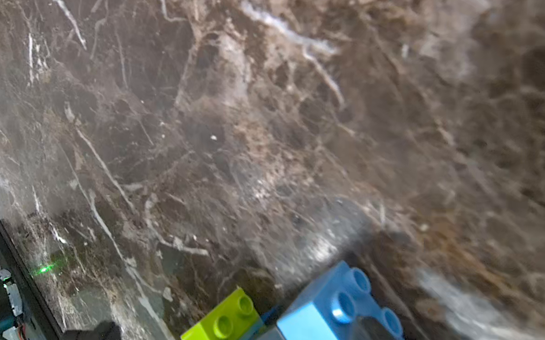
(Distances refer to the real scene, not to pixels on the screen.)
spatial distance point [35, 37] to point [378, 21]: 27 centimeters
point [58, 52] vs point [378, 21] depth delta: 11 centimeters
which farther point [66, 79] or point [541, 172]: point [66, 79]
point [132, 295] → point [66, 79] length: 16 centimeters
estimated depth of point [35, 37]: 24 centimeters
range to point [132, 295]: 23 centimeters
